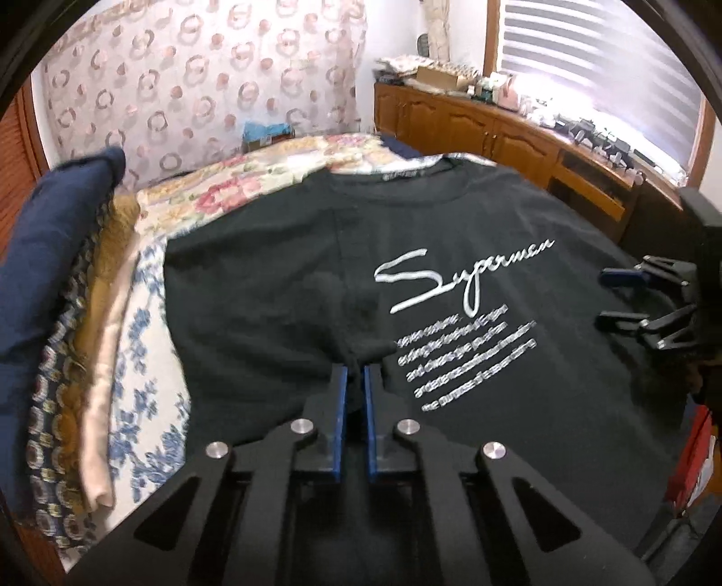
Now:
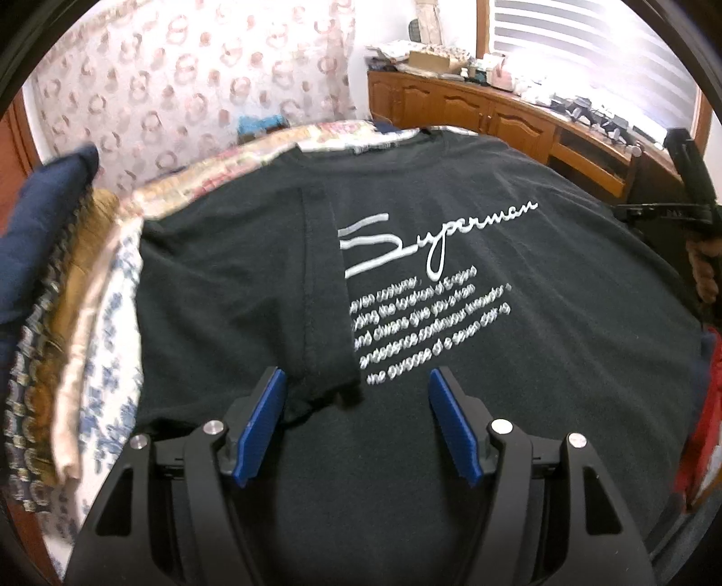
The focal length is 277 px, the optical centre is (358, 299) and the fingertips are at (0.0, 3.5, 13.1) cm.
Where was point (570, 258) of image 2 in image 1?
[584, 296]
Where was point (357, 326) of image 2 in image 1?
[409, 359]
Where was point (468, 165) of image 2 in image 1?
[491, 199]
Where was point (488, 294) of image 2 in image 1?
[517, 330]
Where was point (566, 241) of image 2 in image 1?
[581, 279]
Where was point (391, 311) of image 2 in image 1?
[438, 345]
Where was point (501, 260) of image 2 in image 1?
[527, 298]
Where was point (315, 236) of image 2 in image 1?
[352, 264]
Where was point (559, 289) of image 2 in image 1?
[576, 325]
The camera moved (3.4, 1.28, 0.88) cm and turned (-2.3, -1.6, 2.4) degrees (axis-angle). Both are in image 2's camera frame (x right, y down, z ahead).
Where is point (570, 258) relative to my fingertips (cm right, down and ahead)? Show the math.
In image 1: (584, 296)
Lens distortion: too large to triangulate
Estimated depth ≈ 16.3 cm
Right of the camera ≈ 16.1 cm
Down from the camera ≈ -3.1 cm
From the fingertips = (right, down, depth) - fingertips = (16.1, -3.1, 16.3) - (0.0, 3.5, 13.1) = (16.1, -6.6, 3.2) cm
Between the fingers? no
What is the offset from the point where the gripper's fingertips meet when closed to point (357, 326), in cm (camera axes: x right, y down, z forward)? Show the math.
In image 1: (409, 359)
Lens distortion: small
Without the rotation = (409, 359) rotated by (2.3, 1.6, -2.4) degrees = (419, 345)
Shift in x = 419 - 357 = 62 px
Pixels from centre = 419 - 358 = 61 px
Depth = (focal length × move right - pixels from centre × move ahead) / shift = (277 × 3.4 - 61 × 0.88) / 62 = (941.8 - 53.68) / 62 = 888.12 / 62 = 14.3 cm
Right of the camera = (x - centre x) × depth / focal length = (357 - 358) × 14.3 / 277 = -0.1 cm
Down from the camera = (y - centre y) × depth / focal length = (326 - 299) × 14.3 / 277 = 1.4 cm
From the fingertips = (right, down, depth) - fingertips = (-0.1, 1.4, 14.3) - (0.0, 3.5, 13.1) = (-0.1, -2.1, 1.2) cm
Between the fingers? no
